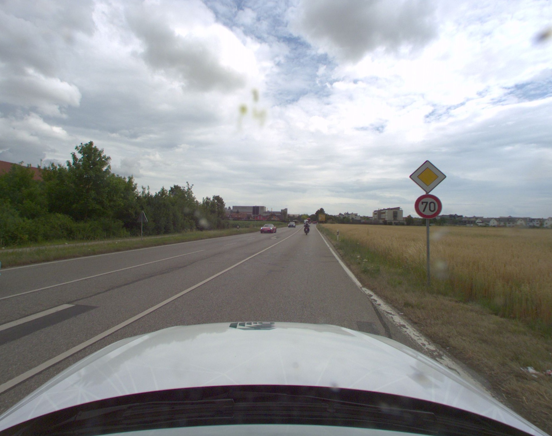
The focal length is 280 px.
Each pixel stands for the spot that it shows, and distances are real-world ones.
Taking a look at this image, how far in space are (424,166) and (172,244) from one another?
49.0ft

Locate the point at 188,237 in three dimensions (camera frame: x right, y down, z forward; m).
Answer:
(-7.16, 1.56, 21.66)

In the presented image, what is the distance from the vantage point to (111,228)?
956 inches

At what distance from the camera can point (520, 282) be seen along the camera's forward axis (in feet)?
19.4

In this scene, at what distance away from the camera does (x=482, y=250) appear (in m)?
10.3

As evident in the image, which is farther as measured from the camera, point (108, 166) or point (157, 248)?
point (108, 166)

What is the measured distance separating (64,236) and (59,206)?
20.1 feet

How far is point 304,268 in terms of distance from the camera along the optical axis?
9180 mm

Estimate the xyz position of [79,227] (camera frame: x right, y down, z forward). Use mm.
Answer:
(-14963, 731, 19472)

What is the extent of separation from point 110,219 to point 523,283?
84.2ft

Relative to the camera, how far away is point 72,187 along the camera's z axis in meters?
24.5

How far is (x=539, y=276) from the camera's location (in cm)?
610

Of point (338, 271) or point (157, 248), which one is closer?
point (338, 271)

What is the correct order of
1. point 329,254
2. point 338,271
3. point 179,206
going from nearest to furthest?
point 338,271
point 329,254
point 179,206

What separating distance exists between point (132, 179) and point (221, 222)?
22795mm

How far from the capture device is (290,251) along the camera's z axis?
1444 cm

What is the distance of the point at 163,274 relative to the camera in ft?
25.2

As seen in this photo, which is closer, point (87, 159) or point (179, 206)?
point (87, 159)

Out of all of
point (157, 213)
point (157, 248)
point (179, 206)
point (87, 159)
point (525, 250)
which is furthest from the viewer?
point (179, 206)

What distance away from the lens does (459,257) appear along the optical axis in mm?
8500

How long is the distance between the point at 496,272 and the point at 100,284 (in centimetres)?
938

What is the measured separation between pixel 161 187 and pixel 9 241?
104ft

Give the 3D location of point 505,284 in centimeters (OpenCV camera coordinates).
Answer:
(487, 140, 648)
